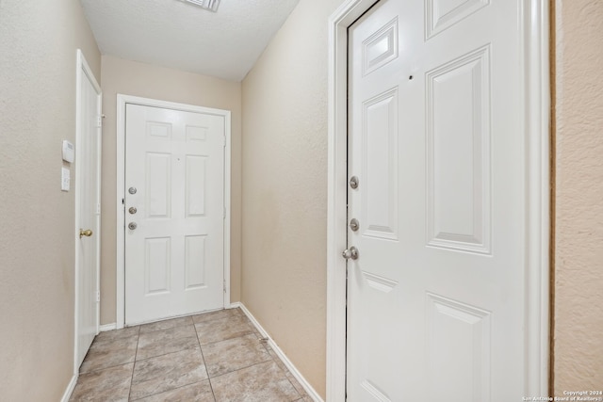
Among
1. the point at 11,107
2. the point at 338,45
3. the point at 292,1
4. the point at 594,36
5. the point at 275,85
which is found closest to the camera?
the point at 594,36

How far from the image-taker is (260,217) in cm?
237

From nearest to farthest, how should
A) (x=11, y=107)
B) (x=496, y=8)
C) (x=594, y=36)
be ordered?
(x=594, y=36), (x=496, y=8), (x=11, y=107)

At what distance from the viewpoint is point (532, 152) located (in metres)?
0.65

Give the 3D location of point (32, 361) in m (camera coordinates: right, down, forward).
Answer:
(-1.10, 0.66, 1.12)

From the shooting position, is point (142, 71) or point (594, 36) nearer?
point (594, 36)

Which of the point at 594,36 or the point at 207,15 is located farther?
the point at 207,15

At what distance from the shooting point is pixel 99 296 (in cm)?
231

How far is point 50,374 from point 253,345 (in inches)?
46.8

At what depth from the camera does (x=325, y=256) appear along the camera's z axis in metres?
1.46

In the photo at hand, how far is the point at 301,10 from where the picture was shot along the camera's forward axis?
1.74 m

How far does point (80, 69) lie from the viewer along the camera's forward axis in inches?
67.7

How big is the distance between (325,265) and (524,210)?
938 millimetres

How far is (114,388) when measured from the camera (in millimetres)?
1618

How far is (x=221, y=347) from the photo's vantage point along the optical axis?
2057 mm

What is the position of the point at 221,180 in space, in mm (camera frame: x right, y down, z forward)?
(-820, -214, 2812)

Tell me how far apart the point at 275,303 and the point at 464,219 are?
157cm

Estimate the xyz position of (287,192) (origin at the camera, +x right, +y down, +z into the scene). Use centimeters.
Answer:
(-9, -6, 188)

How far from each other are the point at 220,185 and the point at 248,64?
1201mm

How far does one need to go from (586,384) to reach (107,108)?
3147 millimetres

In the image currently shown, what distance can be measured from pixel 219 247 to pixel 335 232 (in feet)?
5.93

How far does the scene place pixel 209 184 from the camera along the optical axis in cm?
276
